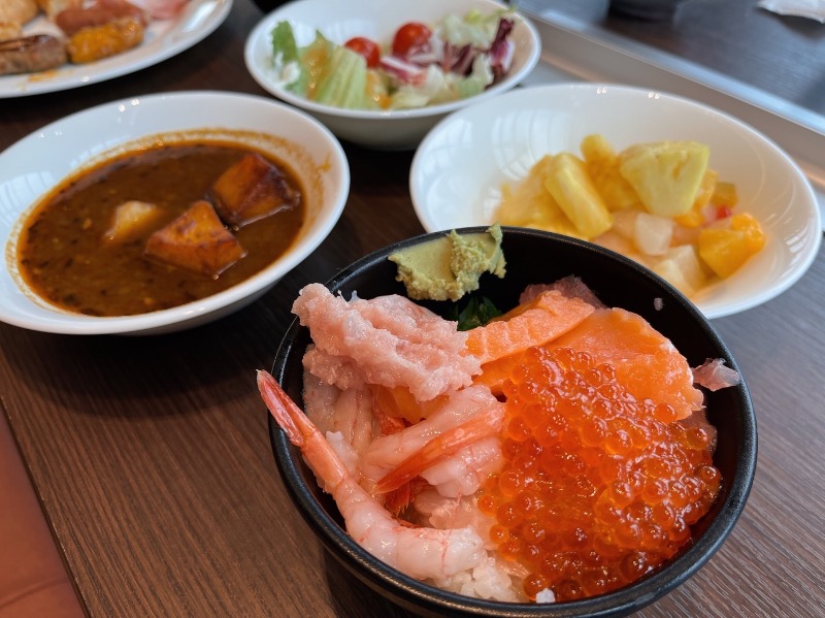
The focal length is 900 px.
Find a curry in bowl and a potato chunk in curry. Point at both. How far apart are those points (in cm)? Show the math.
Curry in bowl: pixel (161, 226), depth: about 33.4 cm
Potato chunk in curry: pixel (196, 241), depth: about 31.5 cm
Gap across the image: about 1.9 cm
Depth gap = 33.4 - 31.5 = 1.9 cm
Total distance = sqrt(gap across the image^2 + depth gap^2) = sqrt(1.9^2 + 1.9^2) = 2.7 cm
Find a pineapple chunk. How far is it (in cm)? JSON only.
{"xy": [665, 173], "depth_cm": 31.8}
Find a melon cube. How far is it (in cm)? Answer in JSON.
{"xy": [682, 268], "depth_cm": 31.3}
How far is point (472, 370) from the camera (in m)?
0.238
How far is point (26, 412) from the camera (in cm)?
29.5
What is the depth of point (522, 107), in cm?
37.1
